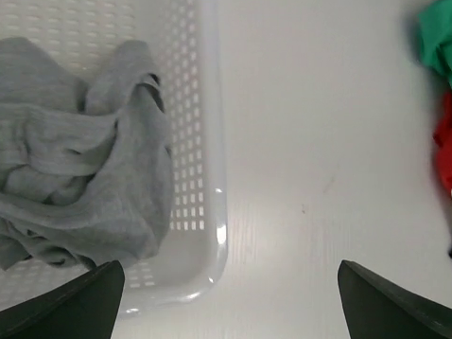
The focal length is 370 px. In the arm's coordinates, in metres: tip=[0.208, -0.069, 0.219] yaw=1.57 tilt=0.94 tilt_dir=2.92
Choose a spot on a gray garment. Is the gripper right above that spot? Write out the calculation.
Gray garment: at (49, 166)
Where the gripper would land: (174, 250)
Error right in the picture ≈ -0.089 m
Error up in the picture ≈ 0.060 m
Picture right, in the arm's axes = (cos(yaw), sin(yaw)) = (cos(1.57), sin(1.57)) = (0.001, 1.000)
Picture up, in the arm's axes = (-sin(yaw), cos(yaw)) = (-1.000, 0.001)
Move = error right × picture right + error up × picture up = -0.089 × (0.001, 1.000) + 0.060 × (-1.000, 0.001) = (-0.060, -0.089) m
New position = tip + move = (0.208, -0.069) + (-0.060, -0.089) = (0.148, -0.158) m
Length of the move = √((-0.060)² + (-0.089)²) = 0.107 m
Lined up (within 0.02 m)? 0.107 ≥ 0.02, so no
